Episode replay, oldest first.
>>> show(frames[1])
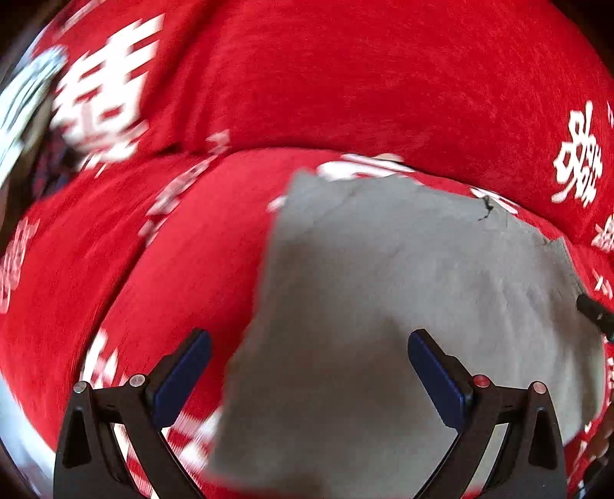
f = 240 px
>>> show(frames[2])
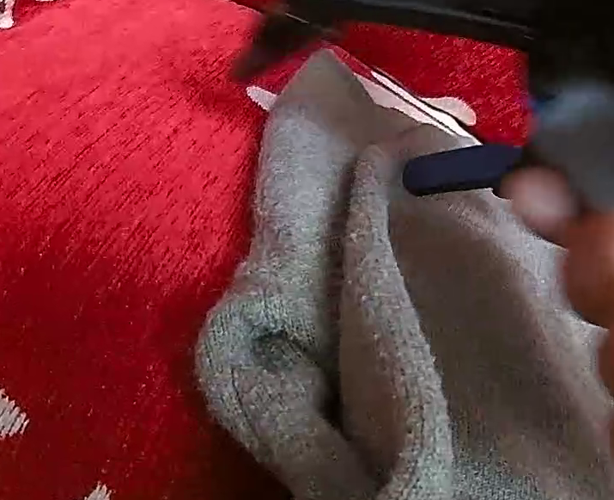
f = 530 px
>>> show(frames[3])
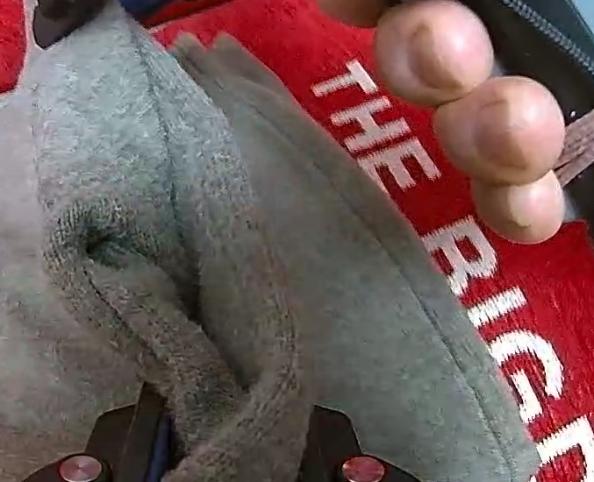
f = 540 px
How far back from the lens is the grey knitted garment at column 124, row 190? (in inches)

5

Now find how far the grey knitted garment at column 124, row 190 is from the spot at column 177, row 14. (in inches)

11

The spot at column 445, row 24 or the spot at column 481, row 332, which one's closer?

spot at column 445, row 24

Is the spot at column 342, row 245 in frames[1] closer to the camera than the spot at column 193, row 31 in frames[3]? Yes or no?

Yes

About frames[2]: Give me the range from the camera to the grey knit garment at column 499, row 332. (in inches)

7

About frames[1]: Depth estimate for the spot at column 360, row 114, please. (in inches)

9

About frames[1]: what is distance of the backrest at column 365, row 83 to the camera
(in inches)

8

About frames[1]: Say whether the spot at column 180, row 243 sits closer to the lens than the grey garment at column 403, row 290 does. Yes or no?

No

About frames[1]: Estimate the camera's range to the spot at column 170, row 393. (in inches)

3

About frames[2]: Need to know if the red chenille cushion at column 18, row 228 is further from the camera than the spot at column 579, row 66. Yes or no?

Yes

